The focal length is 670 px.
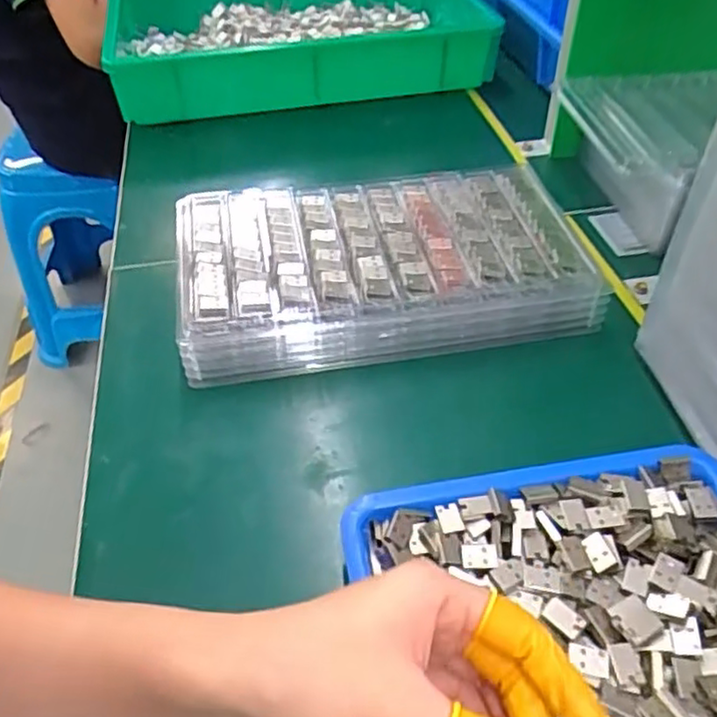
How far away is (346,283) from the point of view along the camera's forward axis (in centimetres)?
46.2

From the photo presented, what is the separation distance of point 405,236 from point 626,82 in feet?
0.939

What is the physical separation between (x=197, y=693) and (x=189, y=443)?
0.690 ft

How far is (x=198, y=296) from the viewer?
0.457m

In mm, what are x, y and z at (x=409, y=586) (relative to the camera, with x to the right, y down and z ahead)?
(19, 84, 244)

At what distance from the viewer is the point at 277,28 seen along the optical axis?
932 millimetres

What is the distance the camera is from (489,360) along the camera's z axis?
18.93 inches

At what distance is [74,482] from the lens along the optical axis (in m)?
1.402

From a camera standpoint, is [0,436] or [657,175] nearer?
[657,175]

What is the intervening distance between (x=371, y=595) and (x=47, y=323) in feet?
4.778

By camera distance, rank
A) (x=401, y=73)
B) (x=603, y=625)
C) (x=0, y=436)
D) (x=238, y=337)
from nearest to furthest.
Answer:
(x=603, y=625), (x=238, y=337), (x=401, y=73), (x=0, y=436)

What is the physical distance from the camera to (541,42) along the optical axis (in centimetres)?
72.3

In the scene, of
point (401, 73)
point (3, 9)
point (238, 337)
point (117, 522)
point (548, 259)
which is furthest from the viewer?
point (3, 9)

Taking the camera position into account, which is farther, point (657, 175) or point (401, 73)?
point (401, 73)

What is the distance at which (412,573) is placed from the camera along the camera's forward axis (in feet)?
0.816

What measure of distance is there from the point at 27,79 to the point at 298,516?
1.047 m

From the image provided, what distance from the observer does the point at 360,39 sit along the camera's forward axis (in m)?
0.741

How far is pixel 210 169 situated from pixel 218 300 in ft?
1.265

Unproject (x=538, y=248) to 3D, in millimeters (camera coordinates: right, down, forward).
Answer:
(133, -81, 491)

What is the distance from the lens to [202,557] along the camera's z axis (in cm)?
38.1

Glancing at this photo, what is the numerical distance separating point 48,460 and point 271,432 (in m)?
1.166

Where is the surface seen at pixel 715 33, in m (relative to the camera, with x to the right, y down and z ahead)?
(0.350, -0.318, 0.654)

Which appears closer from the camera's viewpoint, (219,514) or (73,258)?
(219,514)
